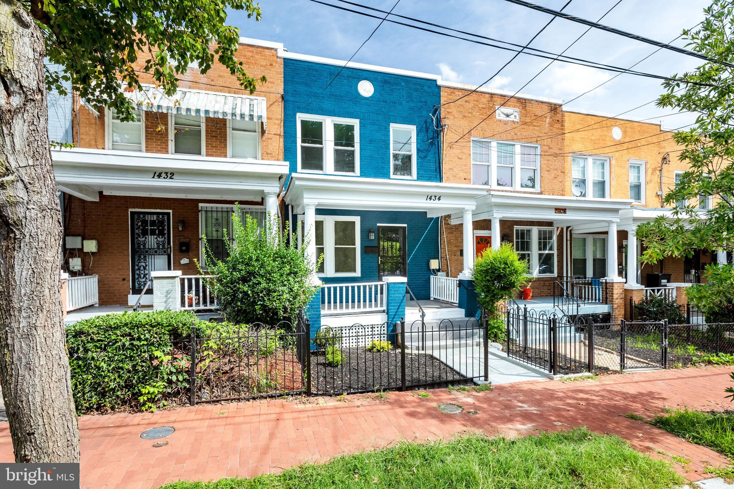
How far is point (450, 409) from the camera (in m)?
5.496
